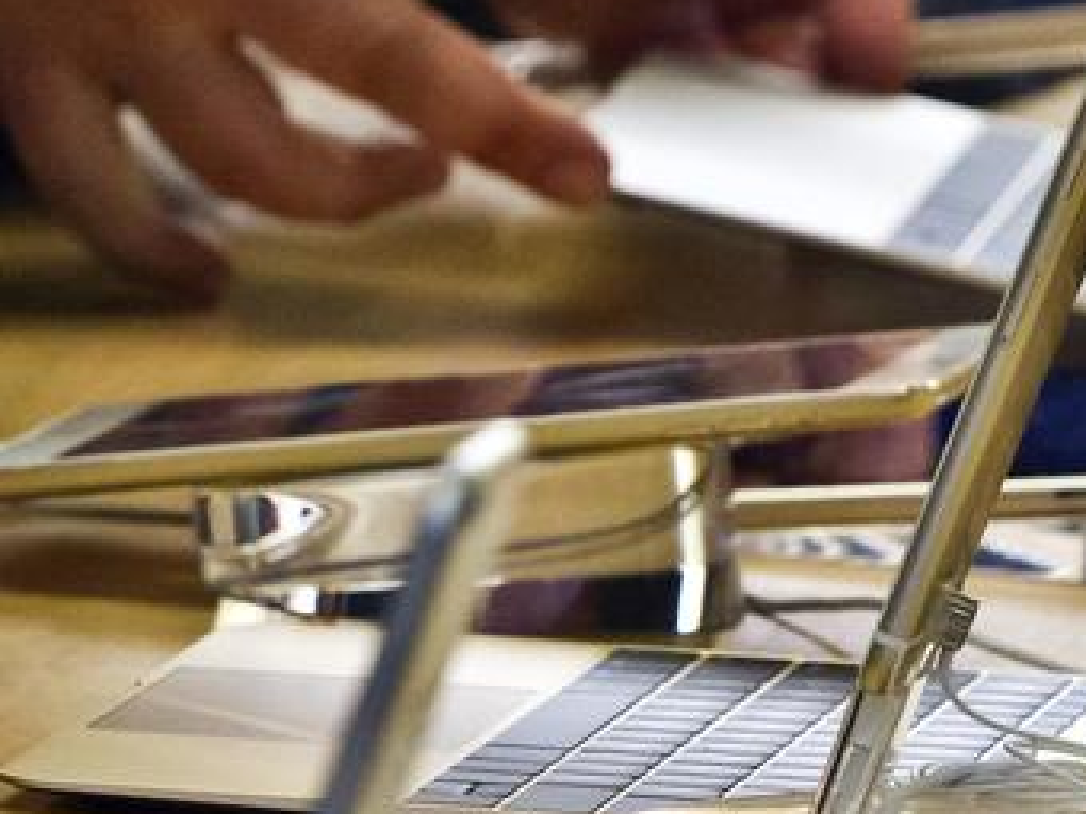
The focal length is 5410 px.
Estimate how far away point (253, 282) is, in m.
1.421
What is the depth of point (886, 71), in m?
1.490
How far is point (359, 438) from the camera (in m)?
1.069
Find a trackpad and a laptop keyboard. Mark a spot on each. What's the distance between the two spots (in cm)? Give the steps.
Trackpad: pixel (292, 707), depth ~ 103.0 cm
Laptop keyboard: pixel (720, 732), depth ~ 99.8 cm
Offset across the image ~ 8.3 cm
Depth offset = 103.0 - 99.8 = 3.2 cm
Total distance = sqrt(offset across the image**2 + depth offset**2) = sqrt(8.3**2 + 3.2**2) = 8.9 cm
